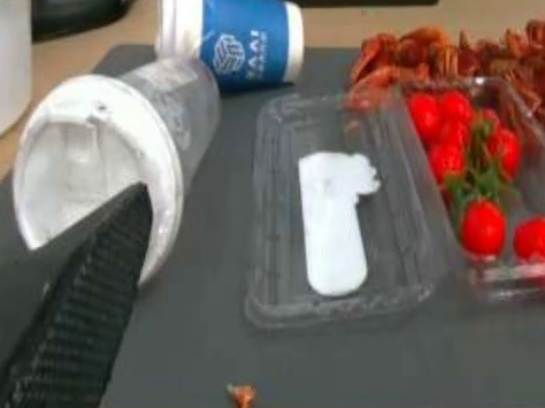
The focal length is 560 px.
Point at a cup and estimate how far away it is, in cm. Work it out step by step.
Position in the image: (243, 33)
Opposite edges: (159, 8), (302, 63)
Span in the image = √((302 - 159)² + (63 - 8)²) = 153 px
Physical span ≈ 12.9 cm
Distance = focal length × physical span / span in the image = 560 × 12.9 / 153 = 47.2 cm
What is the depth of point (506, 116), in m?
0.457
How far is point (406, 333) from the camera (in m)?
0.292
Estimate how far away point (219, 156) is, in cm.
42.7
